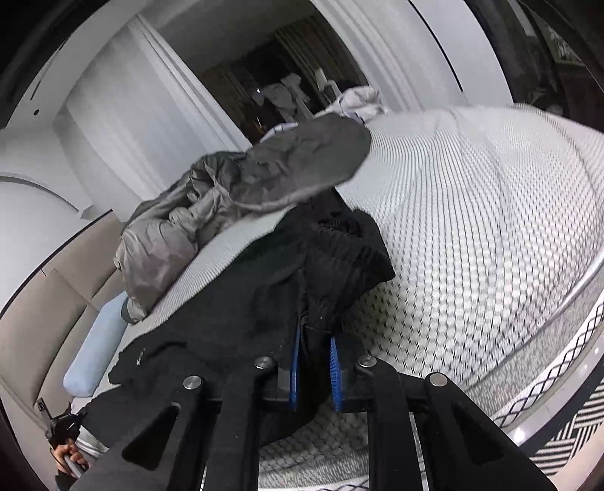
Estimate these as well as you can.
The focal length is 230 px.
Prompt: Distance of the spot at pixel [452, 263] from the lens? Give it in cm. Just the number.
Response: 19.5

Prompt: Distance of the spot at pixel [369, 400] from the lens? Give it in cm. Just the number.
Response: 6.2

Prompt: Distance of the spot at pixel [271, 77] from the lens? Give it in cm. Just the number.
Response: 302.4

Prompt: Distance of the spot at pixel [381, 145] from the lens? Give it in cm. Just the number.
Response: 63.7

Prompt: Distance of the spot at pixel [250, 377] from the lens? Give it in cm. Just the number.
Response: 6.9

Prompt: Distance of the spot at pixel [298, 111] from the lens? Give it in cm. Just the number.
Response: 314.3

